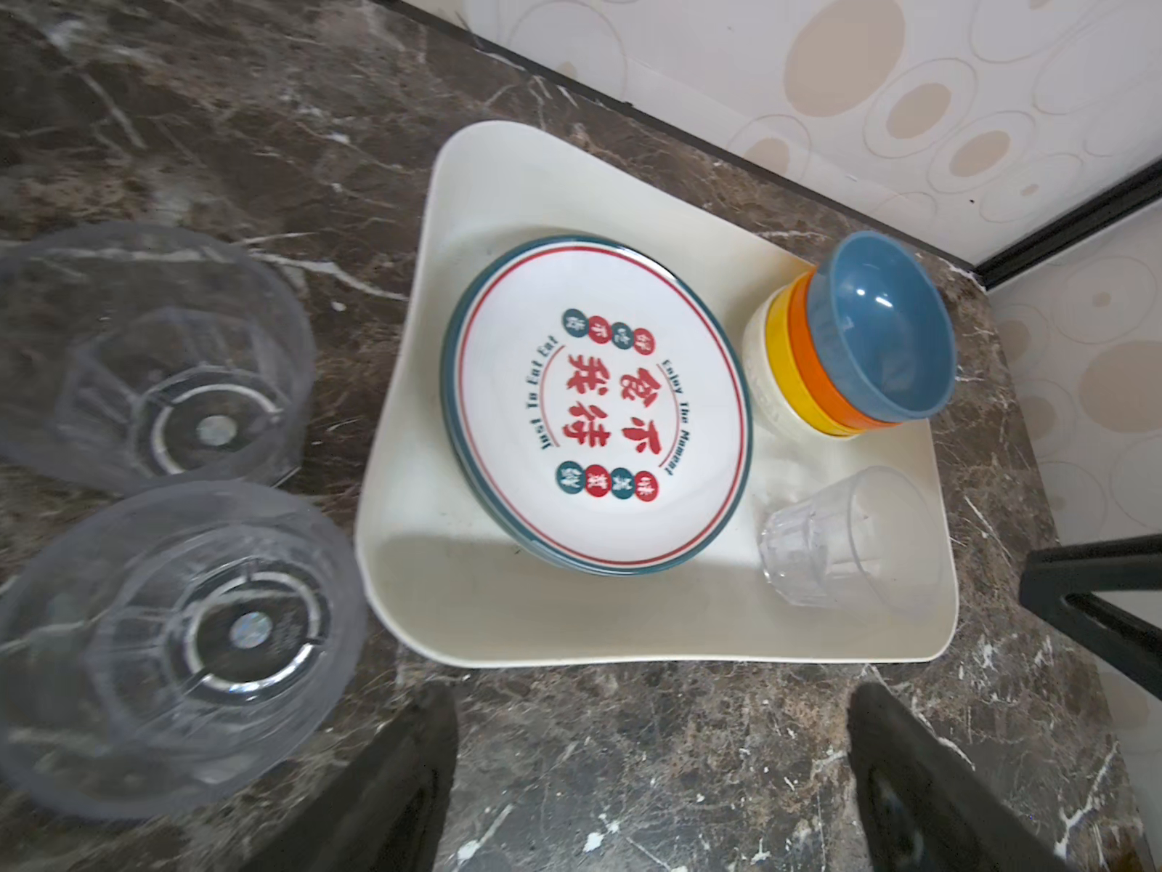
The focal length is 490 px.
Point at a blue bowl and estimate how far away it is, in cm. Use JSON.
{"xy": [879, 319], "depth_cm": 34.9}
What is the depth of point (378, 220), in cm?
29.2
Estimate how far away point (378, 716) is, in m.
0.227
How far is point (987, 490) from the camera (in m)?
0.537
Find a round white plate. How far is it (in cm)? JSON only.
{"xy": [593, 386], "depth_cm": 30.7}
